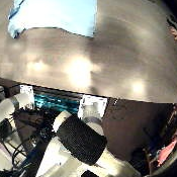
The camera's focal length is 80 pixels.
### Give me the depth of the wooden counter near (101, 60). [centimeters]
Approx. 29.2 cm.

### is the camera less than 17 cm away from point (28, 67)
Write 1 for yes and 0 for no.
0

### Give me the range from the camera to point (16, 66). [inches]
Approx. 11.6 in.

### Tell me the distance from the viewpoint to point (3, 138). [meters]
Approx. 0.671 m.

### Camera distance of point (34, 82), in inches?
Approx. 12.6 in.

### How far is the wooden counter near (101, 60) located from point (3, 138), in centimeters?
Approx. 202.6 cm.

